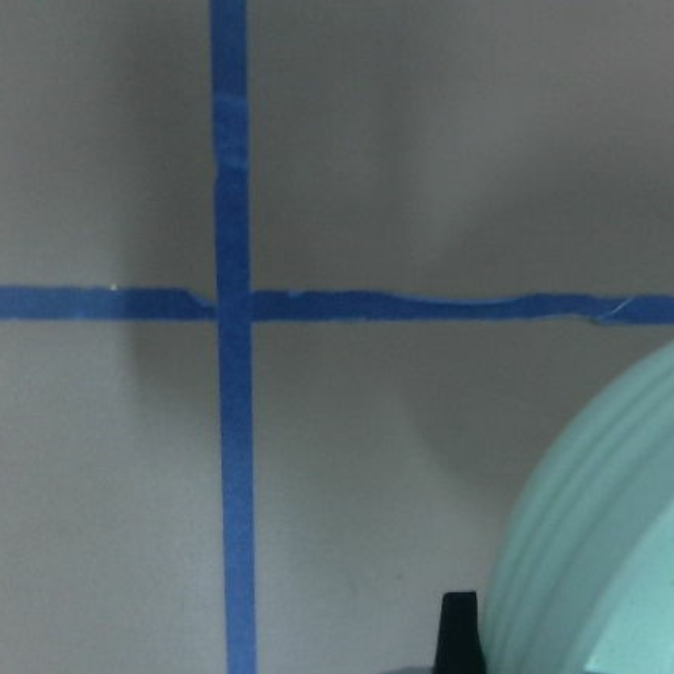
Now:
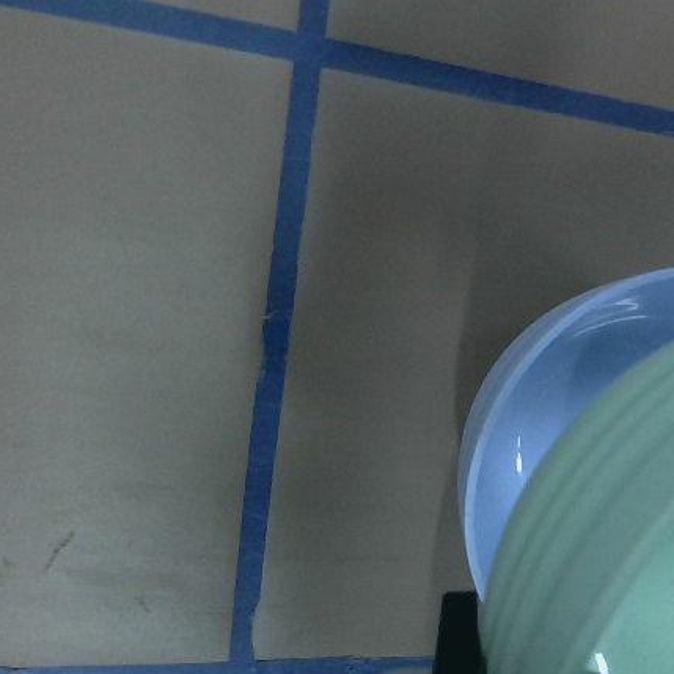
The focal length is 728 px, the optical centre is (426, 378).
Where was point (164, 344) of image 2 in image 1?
out of view
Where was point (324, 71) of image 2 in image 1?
out of view
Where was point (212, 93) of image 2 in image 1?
out of view
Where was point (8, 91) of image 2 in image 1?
out of view
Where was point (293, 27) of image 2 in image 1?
out of view
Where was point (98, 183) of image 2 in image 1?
out of view
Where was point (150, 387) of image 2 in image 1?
out of view
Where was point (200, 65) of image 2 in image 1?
out of view
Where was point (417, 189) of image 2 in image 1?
out of view
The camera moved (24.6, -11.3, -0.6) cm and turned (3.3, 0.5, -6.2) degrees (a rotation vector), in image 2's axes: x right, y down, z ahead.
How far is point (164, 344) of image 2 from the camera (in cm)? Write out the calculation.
Same point in image 1: out of view, so can't triangulate
Estimated depth ≈ 26.3 cm
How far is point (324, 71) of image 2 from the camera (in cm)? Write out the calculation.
Same point in image 1: out of view, so can't triangulate
Estimated depth ≈ 25.7 cm
